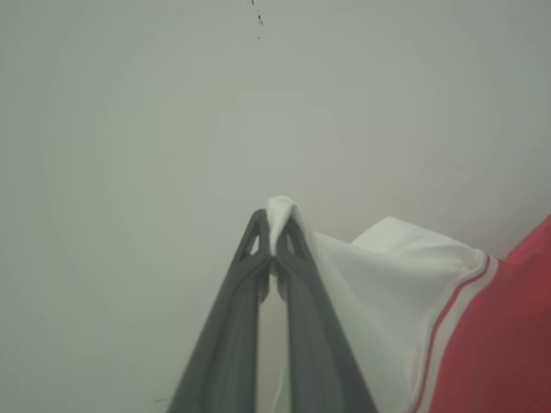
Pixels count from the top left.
Is the plain pale wall at (88,144) at less than 0.1m from the camera? Return a boolean. false
Say which is more distant from the camera: the point at (98,165) or the point at (542,65). Of the pair the point at (98,165) and the point at (542,65), the one farther out is the point at (542,65).
What depth would a depth sensor at the camera report for the point at (30,184) in m? The point at (30,184) has a depth from the camera of 0.279m.
How far away does the point at (121,92) sit from the point where this was shot in m? The point at (121,92) is at a depth of 0.294m.
Estimate depth: the point at (37,332). Use m. The range from the camera to the point at (37,332) is 0.287m.
How far would I have to move to get from the point at (351,206) to the plain pale wall at (88,144) in a straight line in m? As the crow flies, the point at (351,206) to the plain pale wall at (88,144) is 0.289m.
